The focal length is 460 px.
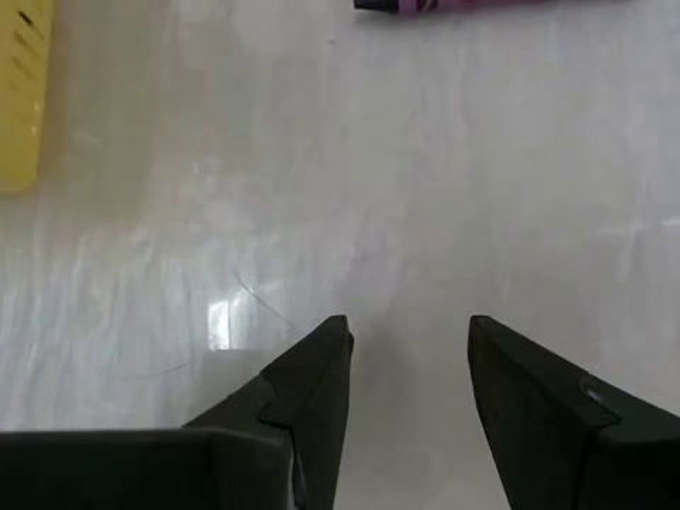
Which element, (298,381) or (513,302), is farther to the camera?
(513,302)

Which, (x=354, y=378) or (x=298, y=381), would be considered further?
(x=354, y=378)

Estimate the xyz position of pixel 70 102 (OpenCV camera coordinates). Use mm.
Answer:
(-83, -47, 146)

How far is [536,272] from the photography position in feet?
0.425

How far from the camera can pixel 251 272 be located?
135 millimetres

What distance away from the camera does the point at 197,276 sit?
136 millimetres

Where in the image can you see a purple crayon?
(466, 0)

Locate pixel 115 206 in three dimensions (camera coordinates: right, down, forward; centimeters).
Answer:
(-6.7, -1.5, 14.0)

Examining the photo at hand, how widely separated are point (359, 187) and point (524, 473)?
0.288 ft

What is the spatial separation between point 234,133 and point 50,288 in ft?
0.231

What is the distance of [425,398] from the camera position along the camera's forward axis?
0.126m

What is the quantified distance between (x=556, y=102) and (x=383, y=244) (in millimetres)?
69

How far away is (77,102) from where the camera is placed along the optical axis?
0.146m

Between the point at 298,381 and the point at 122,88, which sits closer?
the point at 298,381

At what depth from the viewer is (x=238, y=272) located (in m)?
0.135

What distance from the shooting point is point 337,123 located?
14.0 cm

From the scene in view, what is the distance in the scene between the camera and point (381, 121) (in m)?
0.139

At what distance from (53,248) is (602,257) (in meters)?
0.162
